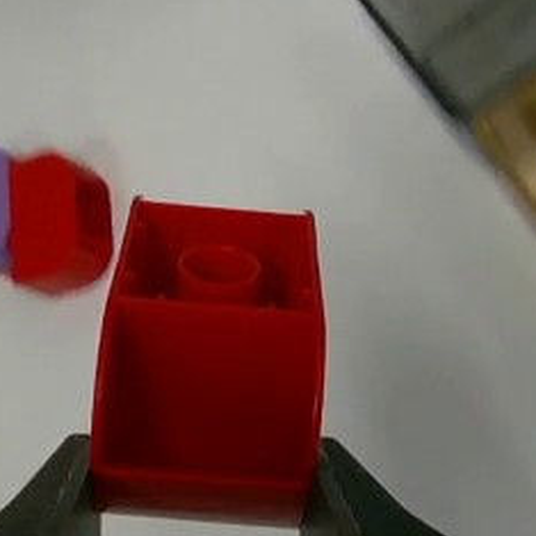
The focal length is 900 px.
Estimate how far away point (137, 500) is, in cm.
13.2
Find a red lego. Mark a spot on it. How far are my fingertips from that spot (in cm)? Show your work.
Where the fingertips would meet: pixel (202, 458), depth ~ 14.9 cm
Red lego: pixel (210, 363), depth ~ 13.0 cm
Forward = object depth - fingertip depth = 13.0 - 14.9 = -1.9 cm
Right of the fingertips ~ 0.2 cm
Down from the fingertips ~ -1.6 cm
Total distance = sqrt(forward**2 + right**2 + down**2) = sqrt((-1.9)**2 + 0.2**2 + (-1.6)**2) = 2.5 cm
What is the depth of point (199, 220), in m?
0.155
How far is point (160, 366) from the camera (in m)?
0.130
